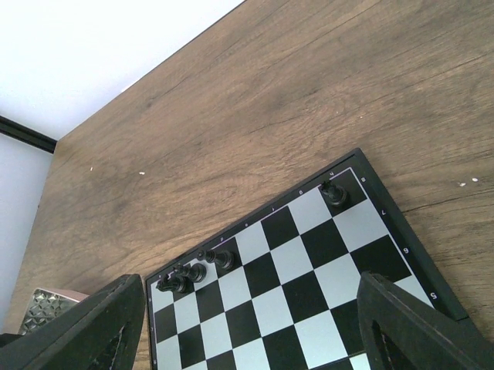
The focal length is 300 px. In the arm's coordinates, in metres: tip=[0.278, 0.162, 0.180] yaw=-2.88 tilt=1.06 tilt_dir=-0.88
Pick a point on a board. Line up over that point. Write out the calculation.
Board: at (280, 311)
Going straight down, the gripper lands at: (386, 319)
Offset right in the image ≈ -0.077 m
Offset up in the image ≈ 0.007 m
Image right, in the arm's axes = (cos(yaw), sin(yaw)) = (cos(-2.88), sin(-2.88)) = (-0.966, -0.259)
Image up, in the arm's axes = (-sin(yaw), cos(yaw)) = (0.259, -0.966)
Move = offset right · image right + offset up · image up = -0.077 · (-0.966, -0.259) + 0.007 · (0.259, -0.966) = (0.076, 0.013) m
Target = tip + move = (0.278, 0.162) + (0.076, 0.013) = (0.354, 0.175) m
Length of the move = √(0.076² + 0.013²) = 0.077 m
Lined up before moving (within 0.02 m)? 0.077 ≥ 0.02, so no
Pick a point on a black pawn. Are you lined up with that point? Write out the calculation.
Black pawn: at (224, 260)
Going straight down, the gripper lands at: (386, 319)
Offset right in the image ≈ -0.127 m
Offset up in the image ≈ 0.054 m
Image right, in the arm's axes = (cos(yaw), sin(yaw)) = (cos(-2.88), sin(-2.88)) = (-0.966, -0.259)
Image up, in the arm's axes = (-sin(yaw), cos(yaw)) = (0.259, -0.966)
Move = offset right · image right + offset up · image up = -0.127 · (-0.966, -0.259) + 0.054 · (0.259, -0.966) = (0.137, -0.019) m
Target = tip + move = (0.278, 0.162) + (0.137, -0.019) = (0.415, 0.143) m
Length of the move = √(0.137² + (-0.019)²) = 0.138 m
Lined up (within 0.02 m)? 0.138 ≥ 0.02, so no
